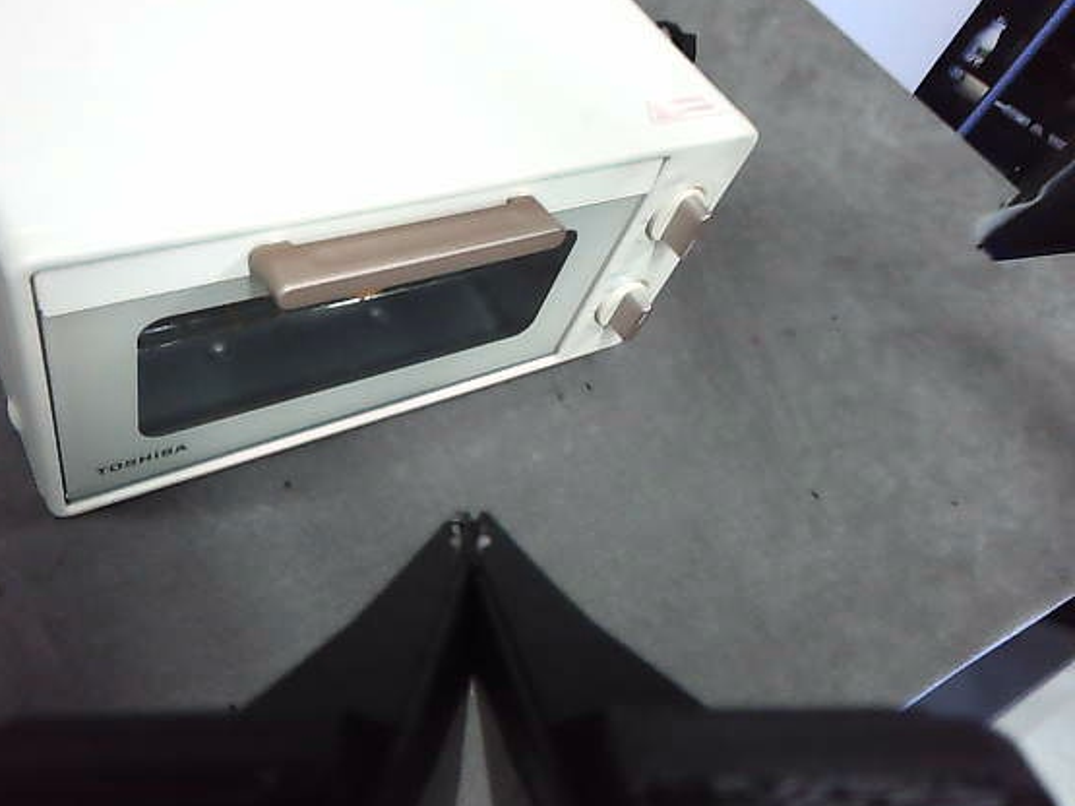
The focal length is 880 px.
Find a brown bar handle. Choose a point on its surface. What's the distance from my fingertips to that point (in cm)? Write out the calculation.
Where the fingertips would meet: pixel (476, 576), depth ≈ 12.3 cm
Brown bar handle: pixel (367, 262), depth ≈ 33.2 cm
Forward = object depth − fingertip depth = 33.2 − 12.3 = 20.9 cm
Right of the fingertips ≈ -4.0 cm
Down from the fingertips ≈ -6.9 cm
Distance = √(forward² + right² + down²) = √(20.9² + (-4.0)² + (-6.9)²) = 22.4 cm
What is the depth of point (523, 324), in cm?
50.3
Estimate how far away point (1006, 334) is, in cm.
75.1
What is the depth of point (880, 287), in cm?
74.4
